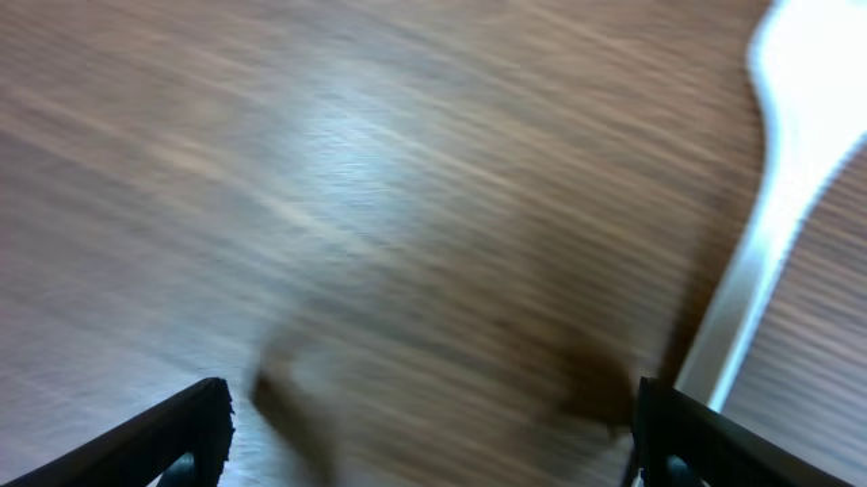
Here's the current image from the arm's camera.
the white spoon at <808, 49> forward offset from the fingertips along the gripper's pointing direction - 3.2 cm
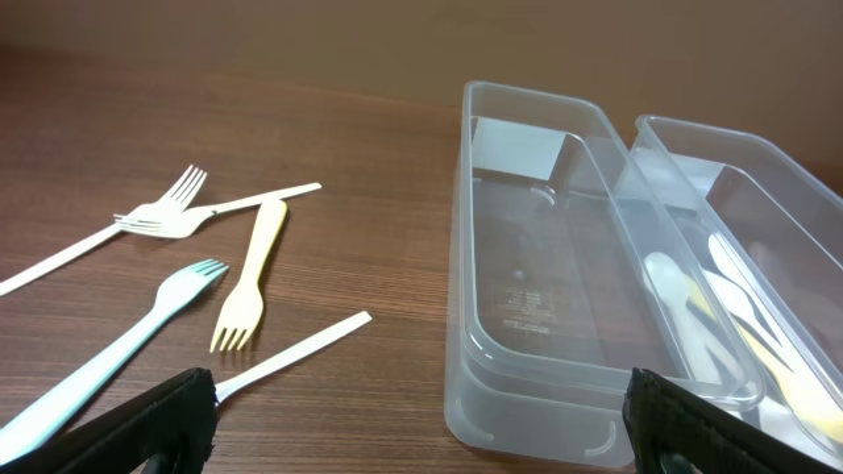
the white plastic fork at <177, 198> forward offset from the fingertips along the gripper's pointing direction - 26.4 cm
